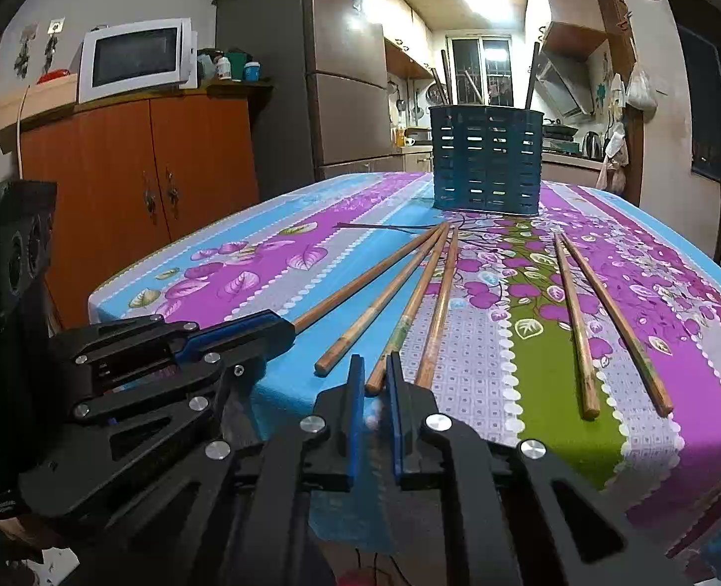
the spot at (287, 162) distance to camera: 105 cm
the spot at (205, 256) distance to camera: 31 cm
the spot at (193, 283) distance to camera: 25 cm
the spot at (558, 231) distance to camera: 29 cm
